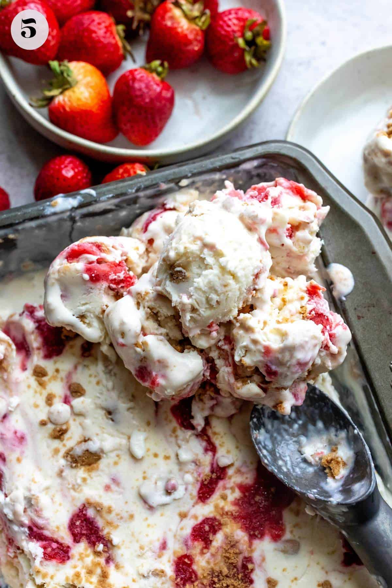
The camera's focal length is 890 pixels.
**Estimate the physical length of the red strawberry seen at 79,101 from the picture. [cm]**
My estimate is 4.8 cm.

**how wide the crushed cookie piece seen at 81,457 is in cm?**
Probably around 1.6 cm.

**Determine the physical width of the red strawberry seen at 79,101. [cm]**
My estimate is 3.3 cm.

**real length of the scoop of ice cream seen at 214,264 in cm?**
Estimated 5.7 cm.

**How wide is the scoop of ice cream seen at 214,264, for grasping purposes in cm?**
Around 4.1 cm across.

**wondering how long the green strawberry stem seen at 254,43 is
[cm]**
close to 2.5 cm

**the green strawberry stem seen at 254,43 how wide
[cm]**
I'd say 1.7 cm.

